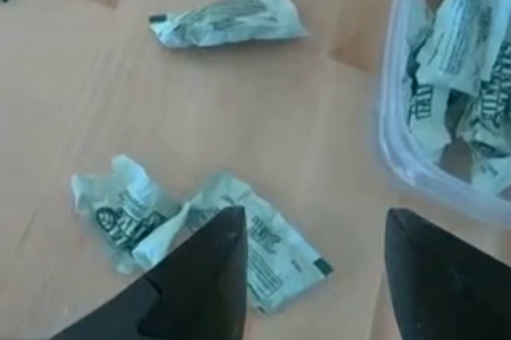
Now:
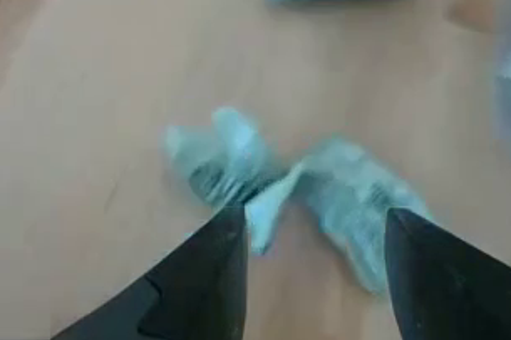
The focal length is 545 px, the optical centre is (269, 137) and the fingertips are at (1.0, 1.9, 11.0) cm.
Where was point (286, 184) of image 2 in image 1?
[178, 220]
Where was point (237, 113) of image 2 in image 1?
[133, 158]
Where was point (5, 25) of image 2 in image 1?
out of view
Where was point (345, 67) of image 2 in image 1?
[236, 109]
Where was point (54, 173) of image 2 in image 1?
out of view
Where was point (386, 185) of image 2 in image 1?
[266, 216]
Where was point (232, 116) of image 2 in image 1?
[129, 162]
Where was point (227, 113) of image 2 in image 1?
[124, 159]
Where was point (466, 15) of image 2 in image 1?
[348, 55]
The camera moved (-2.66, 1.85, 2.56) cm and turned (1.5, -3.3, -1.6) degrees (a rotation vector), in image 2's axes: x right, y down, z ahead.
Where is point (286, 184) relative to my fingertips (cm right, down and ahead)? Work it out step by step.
In image 1: (178, 220)
Lens distortion: small
Without the rotation = (178, 220) rotated by (-1.5, 3.3, 1.6) degrees = (207, 232)
Shift in x = 207 − 286 = -79 px
Pixels from centre = 207 − 269 = -62 px
Depth = (focal length × move right − pixels from centre × move ahead) / shift = (545 × (-2.66) − (-62) × 2.56) / (-79) = (-1449.7 − (-158.72)) / (-79) = -1290.98 / (-79) = 16.3 cm
Right of the camera = (x − centre x) × depth / focal length = (286 − 269) × 16.3 / 545 = 0.5 cm
Down from the camera = (y − centre y) × depth / focal length = (184 − 137) × 16.3 / 545 = 1.4 cm
Offset = (right, down, depth) − fingertips = (0.5, 1.4, 16.3) − (1.0, 1.9, 11.0) = (-0.5, -0.5, 5.3) cm
Between the fingers? no
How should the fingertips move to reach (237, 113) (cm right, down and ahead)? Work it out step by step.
In image 1: (133, 158)
Lens distortion: small
Without the rotation = (133, 158) rotated by (-1.5, 3.3, 1.6) degrees = (165, 169)
Shift in x = 165 − 237 = -72 px
Pixels from centre = 165 − 269 = -104 px
Depth = (focal length × move right − pixels from centre × move ahead) / shift = (545 × (-2.66) − (-104) × 2.56) / (-72) = (-1449.7 − (-266.24)) / (-72) = -1183.46 / (-72) = 16.4 cm
Right of the camera = (x − centre x) × depth / focal length = (237 − 269) × 16.4 / 545 = -1.0 cm
Down from the camera = (y − centre y) × depth / focal length = (113 − 137) × 16.4 / 545 = -0.7 cm
Offset = (right, down, depth) − fingertips = (-1.0, -0.7, 16.4) − (1.0, 1.9, 11.0) = (-2.0, -2.6, 5.4) cm
Between the fingers? no
